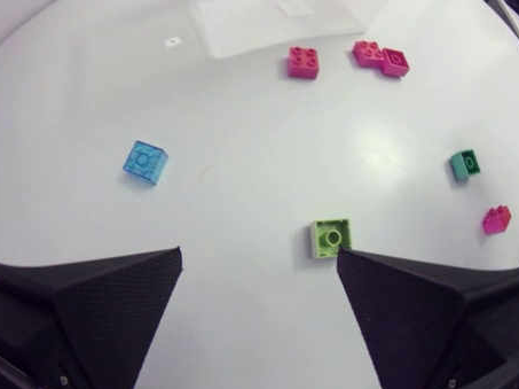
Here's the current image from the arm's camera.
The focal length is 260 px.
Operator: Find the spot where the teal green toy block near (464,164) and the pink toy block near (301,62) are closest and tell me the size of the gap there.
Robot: 0.191 m
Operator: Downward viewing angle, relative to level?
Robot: 76°
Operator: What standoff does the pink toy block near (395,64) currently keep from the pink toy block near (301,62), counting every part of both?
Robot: 0.091 m
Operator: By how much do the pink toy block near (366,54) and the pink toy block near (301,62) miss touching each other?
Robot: 0.059 m
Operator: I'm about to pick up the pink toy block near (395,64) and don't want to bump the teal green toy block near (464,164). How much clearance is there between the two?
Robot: 0.120 m
